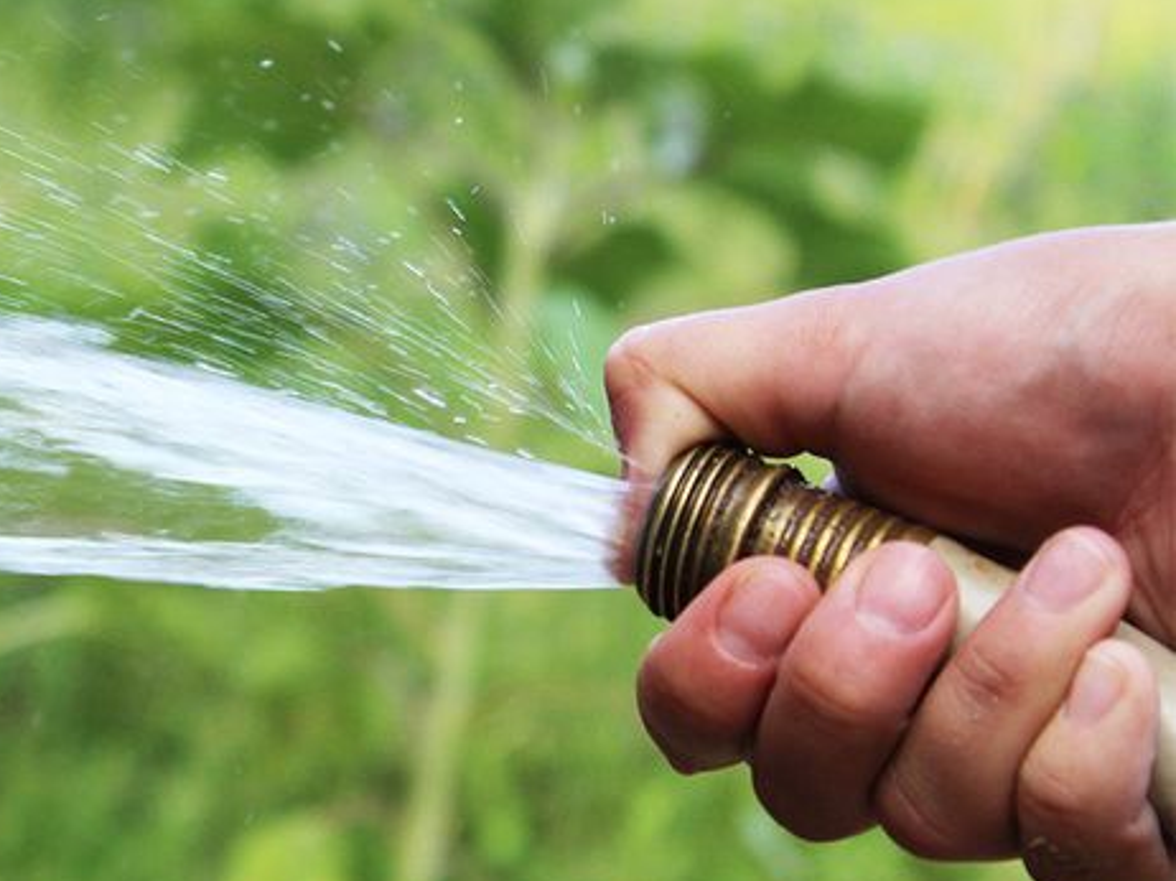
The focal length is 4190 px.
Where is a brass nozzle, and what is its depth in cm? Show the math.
Pixel: (749, 525)
Edge pixels: (640, 533), (930, 530)
Span in the image = sqrt((930 - 640)^2 + (533 - 530)^2) = 290 px
True span ≈ 4.4 cm
Distance from the camera = focal length * true span / span in the image = 4190 * 4.4 / 290 = 63.6 cm
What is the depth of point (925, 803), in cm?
66.4
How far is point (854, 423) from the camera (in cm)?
68.7
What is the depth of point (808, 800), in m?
0.677
